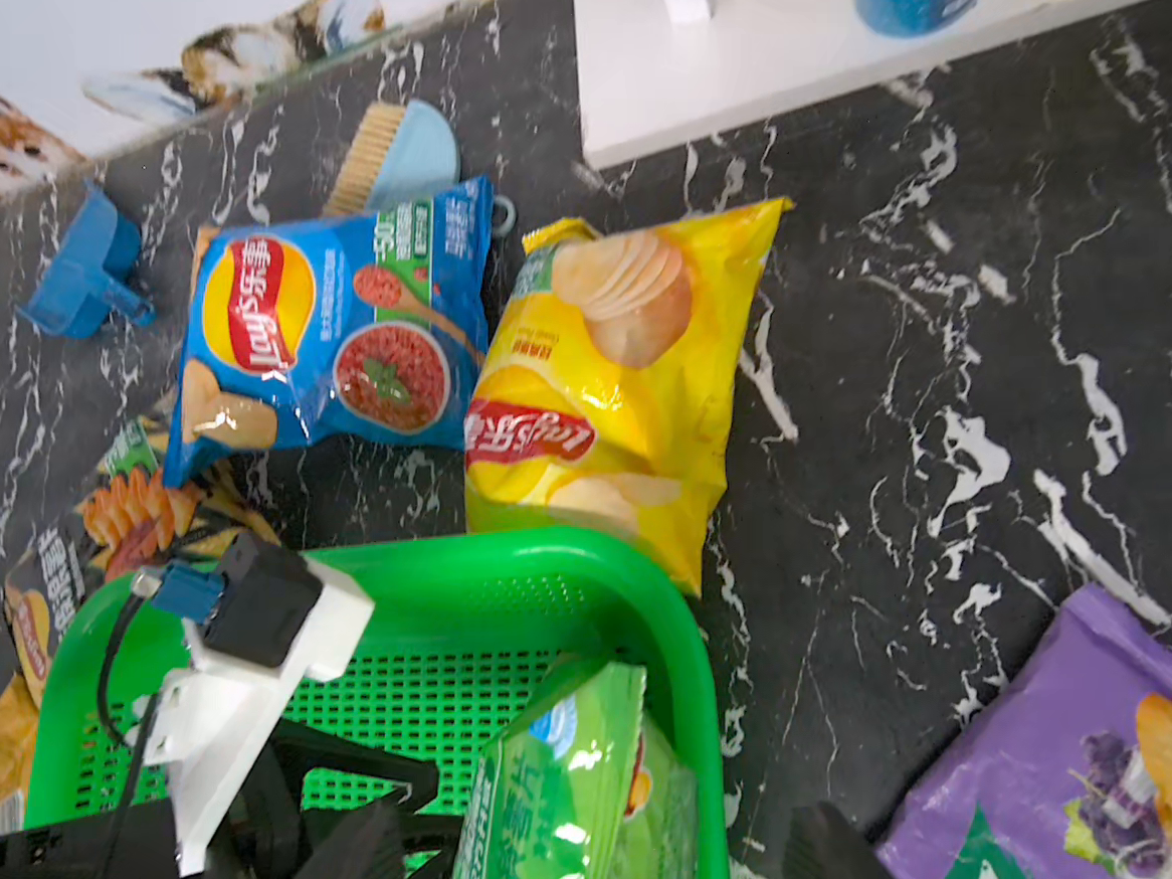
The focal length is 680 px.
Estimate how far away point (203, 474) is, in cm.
45.0
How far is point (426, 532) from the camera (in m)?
0.427
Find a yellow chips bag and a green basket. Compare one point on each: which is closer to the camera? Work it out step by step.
Yellow chips bag: at (599, 412), depth ≈ 31.1 cm
Green basket: at (485, 605), depth ≈ 34.7 cm
Depths: 31.1 < 34.7
Closer: yellow chips bag
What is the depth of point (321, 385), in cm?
39.7
